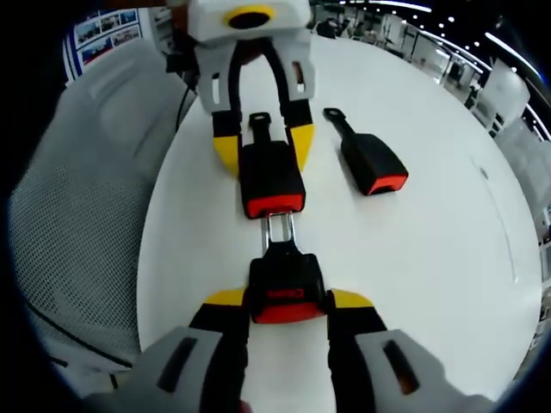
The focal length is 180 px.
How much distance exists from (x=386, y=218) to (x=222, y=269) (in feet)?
0.503

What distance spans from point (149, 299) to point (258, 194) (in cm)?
13.7

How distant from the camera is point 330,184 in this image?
17.1 centimetres

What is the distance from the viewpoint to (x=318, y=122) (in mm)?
221

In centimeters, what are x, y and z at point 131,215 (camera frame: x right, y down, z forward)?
(-17.2, 0.6, 15.7)

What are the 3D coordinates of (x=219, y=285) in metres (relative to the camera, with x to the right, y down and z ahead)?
(-0.048, 0.058, 0.127)

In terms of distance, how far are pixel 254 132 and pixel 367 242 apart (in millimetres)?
172

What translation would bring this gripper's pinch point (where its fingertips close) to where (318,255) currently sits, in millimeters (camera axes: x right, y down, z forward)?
(26, -26, 13)

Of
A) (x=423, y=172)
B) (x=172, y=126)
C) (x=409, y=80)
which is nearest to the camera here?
(x=423, y=172)

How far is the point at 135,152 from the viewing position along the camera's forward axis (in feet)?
0.584

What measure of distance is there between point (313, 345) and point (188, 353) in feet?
0.313

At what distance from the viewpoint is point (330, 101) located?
0.253 metres

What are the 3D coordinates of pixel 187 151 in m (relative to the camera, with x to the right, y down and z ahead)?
(-0.118, -0.075, 0.198)

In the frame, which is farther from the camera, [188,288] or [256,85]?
[256,85]

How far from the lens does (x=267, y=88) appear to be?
0.277 metres

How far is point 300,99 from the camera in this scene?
0.125 metres

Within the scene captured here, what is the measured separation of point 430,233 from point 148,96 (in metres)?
0.419

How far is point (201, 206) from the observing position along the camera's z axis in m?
0.160

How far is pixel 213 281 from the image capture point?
128mm

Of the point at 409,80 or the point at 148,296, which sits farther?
the point at 409,80

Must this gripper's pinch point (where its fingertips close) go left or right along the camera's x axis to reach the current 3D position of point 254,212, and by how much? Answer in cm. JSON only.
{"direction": "left", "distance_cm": 2.5}

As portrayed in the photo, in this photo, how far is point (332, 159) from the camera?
0.614 feet

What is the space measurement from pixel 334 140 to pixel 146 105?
0.923 feet

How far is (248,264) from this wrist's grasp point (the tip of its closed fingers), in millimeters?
37

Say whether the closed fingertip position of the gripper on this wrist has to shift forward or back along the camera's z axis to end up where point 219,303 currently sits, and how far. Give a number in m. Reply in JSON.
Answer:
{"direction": "back", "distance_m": 0.042}

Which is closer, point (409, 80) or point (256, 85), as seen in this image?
point (256, 85)

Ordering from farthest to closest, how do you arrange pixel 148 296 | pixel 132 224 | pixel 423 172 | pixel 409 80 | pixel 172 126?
pixel 409 80, pixel 172 126, pixel 423 172, pixel 132 224, pixel 148 296
